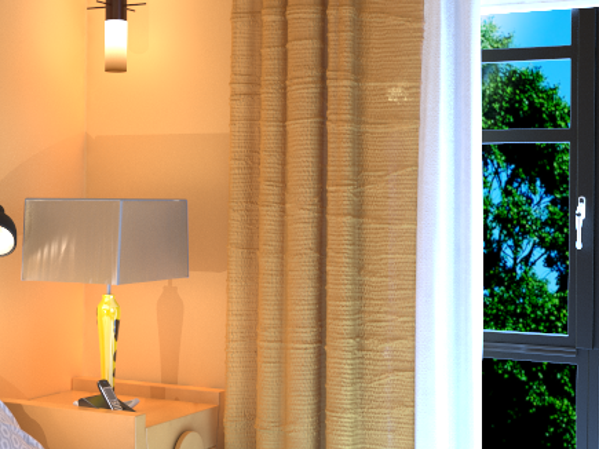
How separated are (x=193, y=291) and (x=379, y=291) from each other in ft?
2.79

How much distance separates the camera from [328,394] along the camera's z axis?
439 cm

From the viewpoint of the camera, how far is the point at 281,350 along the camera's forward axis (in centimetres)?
449

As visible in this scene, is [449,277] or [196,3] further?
[196,3]

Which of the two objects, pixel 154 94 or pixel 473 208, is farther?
pixel 154 94

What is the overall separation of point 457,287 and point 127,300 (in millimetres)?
1422

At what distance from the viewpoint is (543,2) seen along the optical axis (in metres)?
4.49

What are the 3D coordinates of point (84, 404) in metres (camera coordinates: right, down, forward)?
(-0.76, 0.64, 4.31)

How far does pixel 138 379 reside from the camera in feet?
16.3

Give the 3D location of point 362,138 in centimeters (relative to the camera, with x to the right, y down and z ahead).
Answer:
(22, -31, 439)

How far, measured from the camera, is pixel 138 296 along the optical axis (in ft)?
16.3

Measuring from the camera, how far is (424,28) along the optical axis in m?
4.29

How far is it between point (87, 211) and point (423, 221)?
1172mm

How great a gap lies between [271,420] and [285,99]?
1174 millimetres

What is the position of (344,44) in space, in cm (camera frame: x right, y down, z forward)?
(16, -64, 435)

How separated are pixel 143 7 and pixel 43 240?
1.16 m

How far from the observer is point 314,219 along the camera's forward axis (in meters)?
4.42

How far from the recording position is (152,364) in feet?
16.2

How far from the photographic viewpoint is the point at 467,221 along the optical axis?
4293 millimetres

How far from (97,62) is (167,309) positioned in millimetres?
1069

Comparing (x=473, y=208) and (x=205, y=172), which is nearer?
(x=473, y=208)
